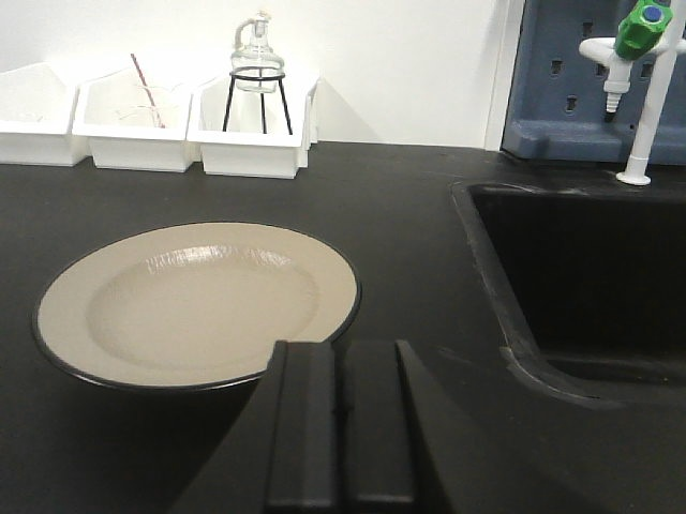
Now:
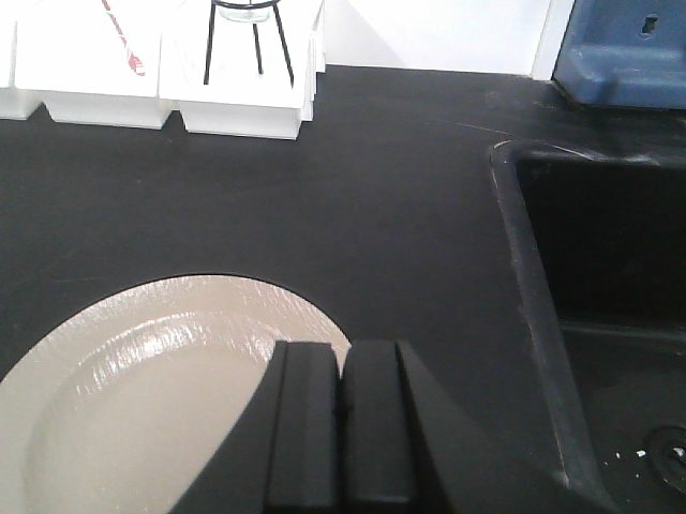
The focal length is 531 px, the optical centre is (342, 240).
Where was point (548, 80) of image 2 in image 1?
[498, 151]
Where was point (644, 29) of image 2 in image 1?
[568, 107]
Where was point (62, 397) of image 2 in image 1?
[114, 285]
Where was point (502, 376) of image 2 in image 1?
[459, 300]
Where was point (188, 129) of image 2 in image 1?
[206, 171]
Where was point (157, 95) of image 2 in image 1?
[184, 139]
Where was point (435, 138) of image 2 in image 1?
[407, 179]
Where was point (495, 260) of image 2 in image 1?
[454, 242]
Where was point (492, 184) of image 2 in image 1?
[452, 203]
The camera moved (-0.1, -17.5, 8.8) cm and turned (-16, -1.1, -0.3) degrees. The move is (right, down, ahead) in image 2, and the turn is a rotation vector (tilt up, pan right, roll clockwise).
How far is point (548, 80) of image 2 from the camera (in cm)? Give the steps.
In image 1: (498, 151)
Lens distortion: small
With the camera's turn undone = (498, 151) rotated by (16, 1.1, 0.3) degrees = (525, -14)
Shift in y = -14 - 80 = -94 px
Pixels from centre = -14 - 240 = -254 px
Depth = (focal length × move down - pixels from centre × move ahead) / shift = (531 × (-17.5) - (-254) × 8.8) / (-94) = (-9292.5 - (-2235.2)) / (-94) = -7057.3 / (-94) = 75.1 cm
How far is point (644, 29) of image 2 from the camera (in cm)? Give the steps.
In image 1: (568, 107)
Lens distortion: small
With the camera's turn undone = (568, 107) rotated by (16, 1.1, 0.3) degrees = (610, -68)
Shift in y = -68 - 29 = -97 px
Pixels from centre = -68 - 240 = -308 px
Depth = (focal length × move down - pixels from centre × move ahead) / shift = (531 × (-17.5) - (-308) × 8.8) / (-97) = (-9292.5 - (-2710.4)) / (-97) = -6582.1 / (-97) = 67.9 cm
